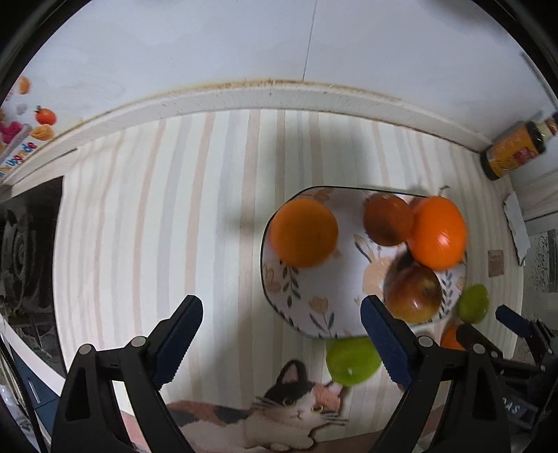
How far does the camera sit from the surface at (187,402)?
0.195 m
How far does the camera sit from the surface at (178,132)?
0.250 m
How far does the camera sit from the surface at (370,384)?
0.208 m
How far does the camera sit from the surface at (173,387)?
0.197 m
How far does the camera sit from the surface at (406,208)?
0.185 m
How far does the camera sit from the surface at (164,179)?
0.239 m
